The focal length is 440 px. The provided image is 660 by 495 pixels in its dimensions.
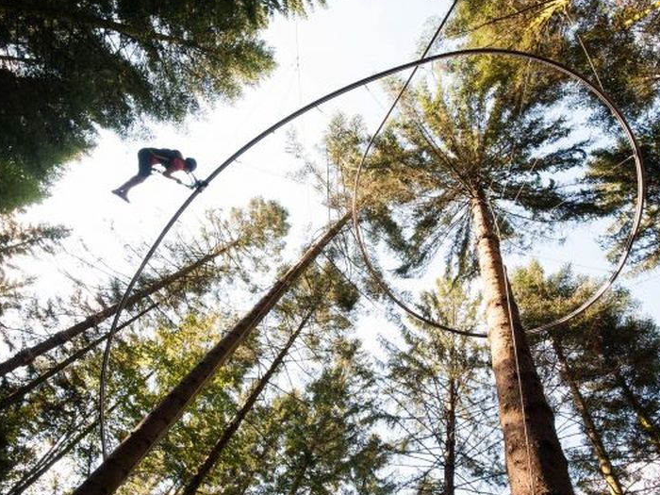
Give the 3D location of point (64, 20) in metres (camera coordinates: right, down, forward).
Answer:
(-3.78, -3.23, 6.39)

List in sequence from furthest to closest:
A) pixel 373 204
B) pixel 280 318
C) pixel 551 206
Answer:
pixel 280 318, pixel 373 204, pixel 551 206

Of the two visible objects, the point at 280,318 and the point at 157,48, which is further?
the point at 280,318

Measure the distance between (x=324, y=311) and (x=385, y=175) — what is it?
4886 mm

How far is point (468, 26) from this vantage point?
852 cm

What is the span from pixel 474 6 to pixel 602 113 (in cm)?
305

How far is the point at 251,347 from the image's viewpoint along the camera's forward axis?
10.7m

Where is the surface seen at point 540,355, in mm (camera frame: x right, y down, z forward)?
(5007, 2577, 10212)

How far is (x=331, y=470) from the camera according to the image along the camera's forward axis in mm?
11322

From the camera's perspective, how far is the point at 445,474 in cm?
827

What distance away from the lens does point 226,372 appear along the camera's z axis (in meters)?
10.8

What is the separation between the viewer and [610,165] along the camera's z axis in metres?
8.04

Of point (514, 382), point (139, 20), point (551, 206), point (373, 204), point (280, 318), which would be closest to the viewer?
point (514, 382)

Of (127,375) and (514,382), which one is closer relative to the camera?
(514,382)

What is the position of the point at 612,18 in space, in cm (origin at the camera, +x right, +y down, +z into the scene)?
(468, -379, 718)

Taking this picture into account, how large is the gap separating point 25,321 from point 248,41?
811 centimetres

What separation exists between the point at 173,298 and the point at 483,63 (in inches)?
342

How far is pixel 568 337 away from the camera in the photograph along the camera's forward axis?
11.2 metres

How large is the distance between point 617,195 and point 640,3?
3.17 metres

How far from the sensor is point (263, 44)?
8.15 meters

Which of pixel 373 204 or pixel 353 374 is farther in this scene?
pixel 353 374

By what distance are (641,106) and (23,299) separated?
14.5m

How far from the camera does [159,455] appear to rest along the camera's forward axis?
9.77 meters
